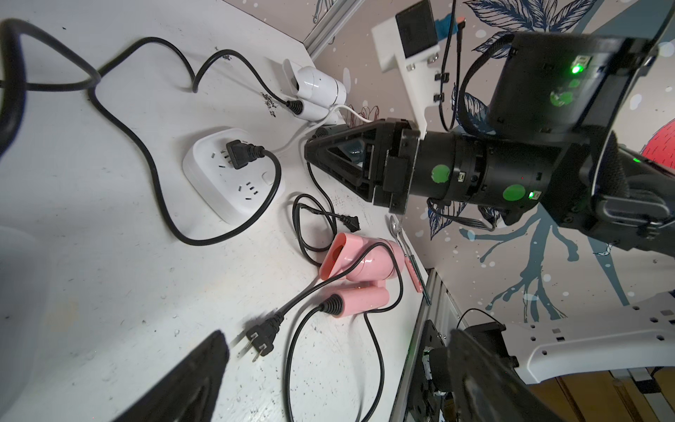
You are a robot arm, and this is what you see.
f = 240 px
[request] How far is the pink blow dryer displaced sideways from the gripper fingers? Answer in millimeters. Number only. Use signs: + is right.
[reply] 57
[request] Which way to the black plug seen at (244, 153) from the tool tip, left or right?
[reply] left
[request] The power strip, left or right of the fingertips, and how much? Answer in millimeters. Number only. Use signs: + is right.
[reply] -108
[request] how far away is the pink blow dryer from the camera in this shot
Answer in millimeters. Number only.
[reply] 357
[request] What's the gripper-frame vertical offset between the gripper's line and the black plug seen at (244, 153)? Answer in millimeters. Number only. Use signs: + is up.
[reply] 19
